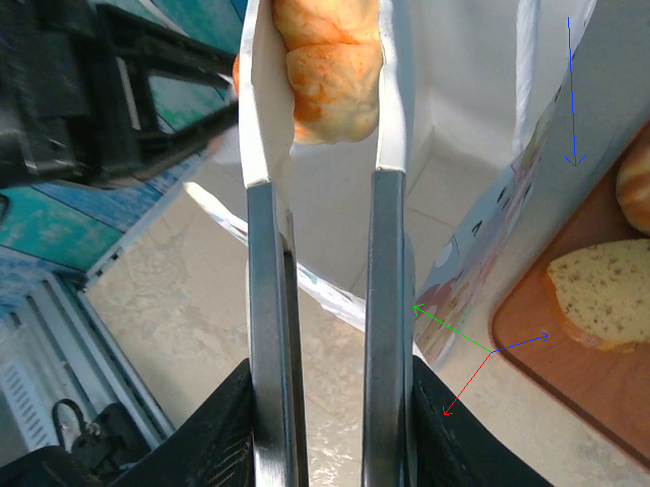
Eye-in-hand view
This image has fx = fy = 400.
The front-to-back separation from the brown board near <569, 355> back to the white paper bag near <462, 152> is 3.0 in.
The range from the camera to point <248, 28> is 4.2 in.
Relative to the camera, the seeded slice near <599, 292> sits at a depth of 12.8 in.
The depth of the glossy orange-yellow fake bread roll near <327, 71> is 4.7 in.
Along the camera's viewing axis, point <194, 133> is 6.9 in out.
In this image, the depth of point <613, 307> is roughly 12.6 in.
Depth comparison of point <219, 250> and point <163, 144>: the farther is point <219, 250>.
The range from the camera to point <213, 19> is 19.2 in.
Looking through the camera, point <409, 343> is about 3.2 in away.
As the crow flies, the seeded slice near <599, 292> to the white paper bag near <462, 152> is 7.1 in.
